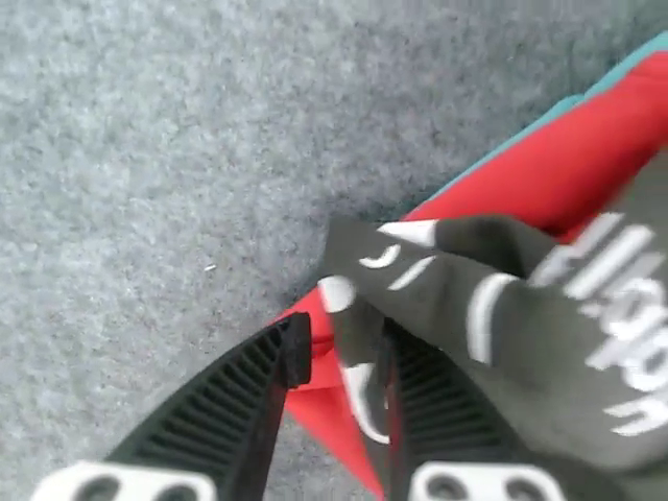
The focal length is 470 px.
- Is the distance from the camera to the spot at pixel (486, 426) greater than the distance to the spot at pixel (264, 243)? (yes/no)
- no
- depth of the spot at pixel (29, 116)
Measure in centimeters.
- Depth: 14.2 cm.
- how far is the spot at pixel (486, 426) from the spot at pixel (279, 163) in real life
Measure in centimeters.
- Looks like 9.9 cm.
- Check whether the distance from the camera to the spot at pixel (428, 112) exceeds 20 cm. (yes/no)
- no
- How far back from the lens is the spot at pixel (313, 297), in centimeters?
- Close to 14.6 cm.
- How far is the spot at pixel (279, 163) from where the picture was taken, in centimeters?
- Close to 15.1 cm.
